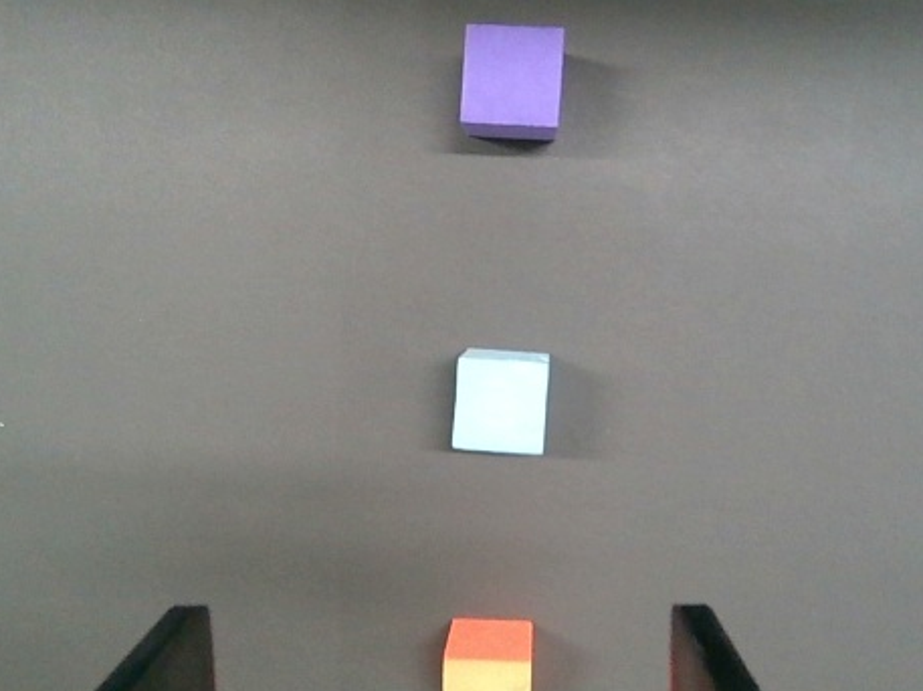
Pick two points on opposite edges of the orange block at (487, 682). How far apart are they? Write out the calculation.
Actual span ≈ 5.9 cm
Edge pixels: (442, 681), (529, 684)
Apparent span = √((529 - 442)² + (684 - 681)²) = 87 px
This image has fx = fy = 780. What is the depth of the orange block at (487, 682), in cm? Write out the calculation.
Depth = focal length × actual span / apparent span = 780 × 5.9 / 87 = 52.9 cm
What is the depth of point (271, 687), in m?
0.609
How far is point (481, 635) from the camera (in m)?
0.566
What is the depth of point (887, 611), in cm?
56.6
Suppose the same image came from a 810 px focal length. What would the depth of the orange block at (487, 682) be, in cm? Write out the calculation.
Depth = focal length × actual span / apparent span = 810 × 5.9 / 87 = 54.9 cm
